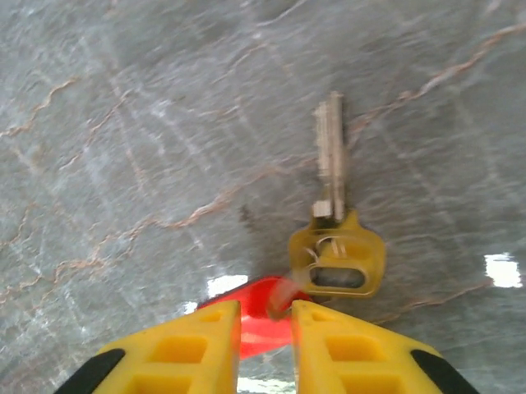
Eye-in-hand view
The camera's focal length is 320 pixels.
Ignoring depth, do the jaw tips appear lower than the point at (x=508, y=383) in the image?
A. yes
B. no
B.
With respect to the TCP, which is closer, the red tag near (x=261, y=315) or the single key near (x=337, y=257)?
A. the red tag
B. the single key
A.
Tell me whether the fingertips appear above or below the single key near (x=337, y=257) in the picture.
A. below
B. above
A.
